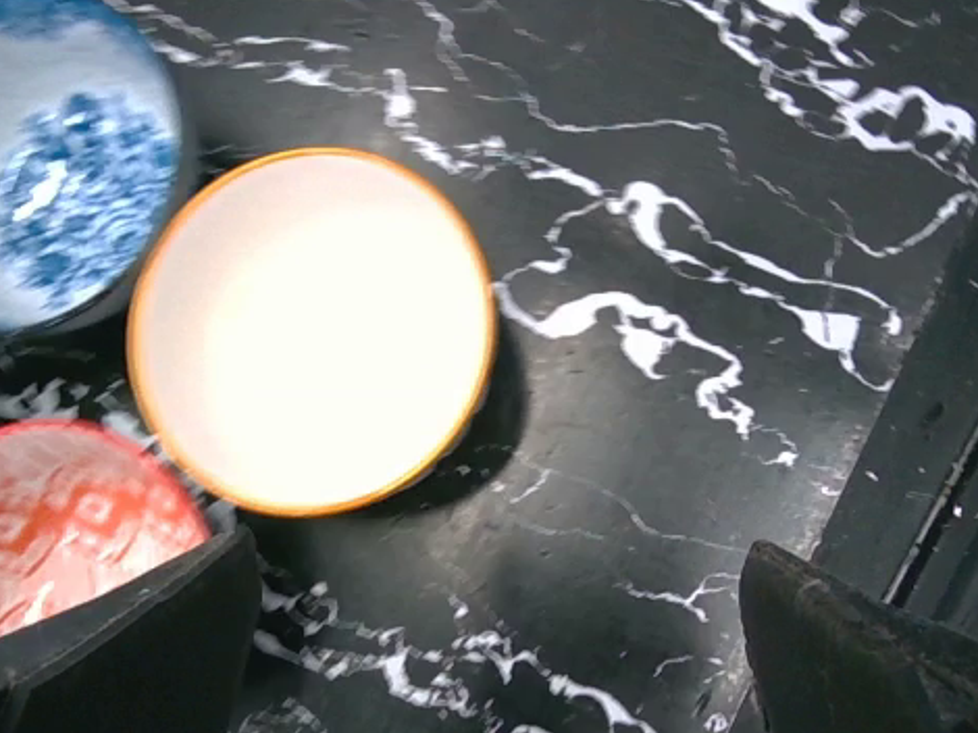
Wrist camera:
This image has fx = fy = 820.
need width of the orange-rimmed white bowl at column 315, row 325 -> roughly 11.1 centimeters
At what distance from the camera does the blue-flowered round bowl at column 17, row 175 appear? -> roughly 30.3 centimeters
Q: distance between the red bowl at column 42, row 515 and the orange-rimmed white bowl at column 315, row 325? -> roughly 11.8 centimeters
